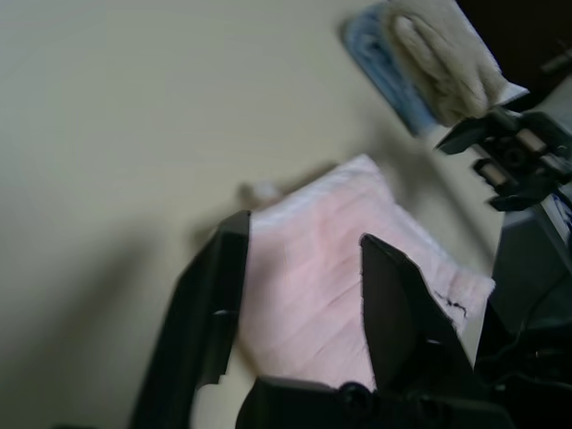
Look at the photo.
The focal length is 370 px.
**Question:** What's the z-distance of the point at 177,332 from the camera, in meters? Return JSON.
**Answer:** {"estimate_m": 0.078}

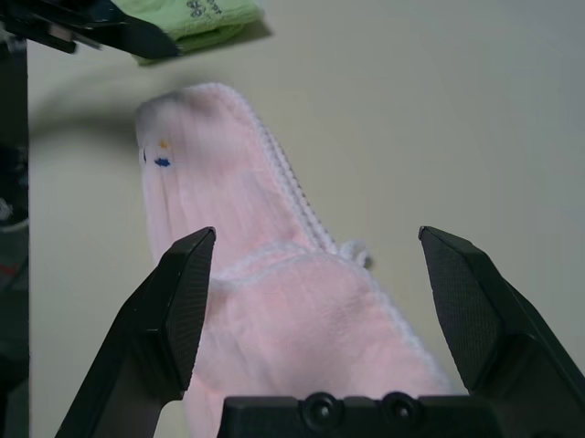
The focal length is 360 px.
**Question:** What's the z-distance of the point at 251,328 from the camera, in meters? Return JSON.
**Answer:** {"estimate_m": 0.223}

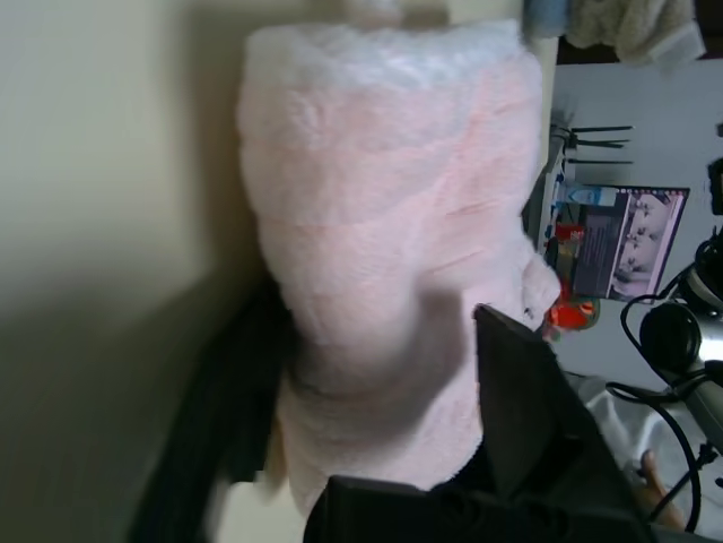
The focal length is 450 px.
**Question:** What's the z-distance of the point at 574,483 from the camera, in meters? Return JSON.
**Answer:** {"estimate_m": 0.078}

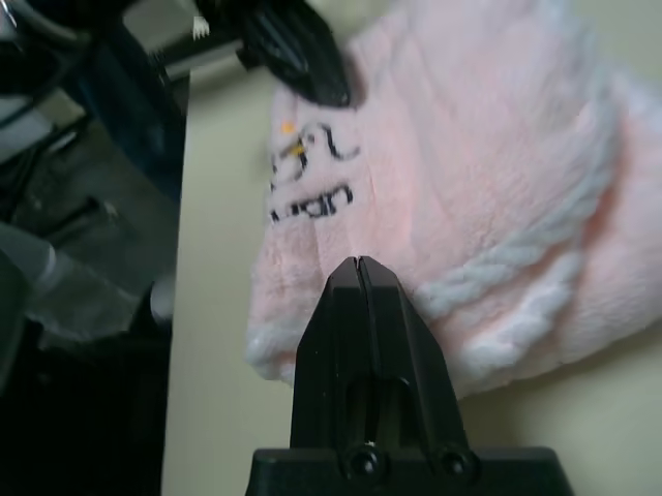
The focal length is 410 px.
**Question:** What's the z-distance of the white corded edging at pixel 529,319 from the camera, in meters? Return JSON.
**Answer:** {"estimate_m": 0.112}

